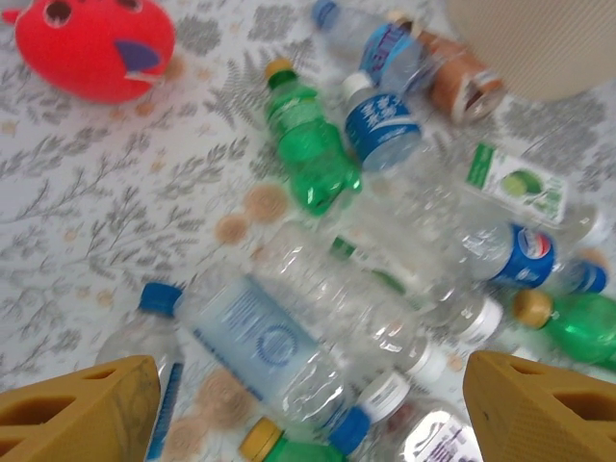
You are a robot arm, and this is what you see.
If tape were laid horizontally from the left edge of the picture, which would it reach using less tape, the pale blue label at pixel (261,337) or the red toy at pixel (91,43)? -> The red toy.
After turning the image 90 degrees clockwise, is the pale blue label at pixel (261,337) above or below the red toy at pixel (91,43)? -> Below.
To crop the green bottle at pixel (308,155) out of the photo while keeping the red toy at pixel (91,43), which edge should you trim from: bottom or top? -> Bottom.
